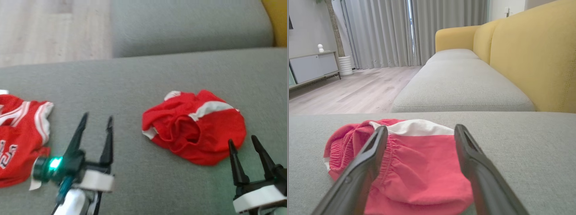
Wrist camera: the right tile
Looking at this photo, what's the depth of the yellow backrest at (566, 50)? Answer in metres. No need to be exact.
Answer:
0.52m
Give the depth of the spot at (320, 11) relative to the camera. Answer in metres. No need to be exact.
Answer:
2.85m
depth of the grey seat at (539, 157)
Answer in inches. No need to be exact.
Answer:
11in
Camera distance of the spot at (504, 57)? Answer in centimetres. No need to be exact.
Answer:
112cm
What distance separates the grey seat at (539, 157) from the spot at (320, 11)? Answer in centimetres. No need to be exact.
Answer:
384cm
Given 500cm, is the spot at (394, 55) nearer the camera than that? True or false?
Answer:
true
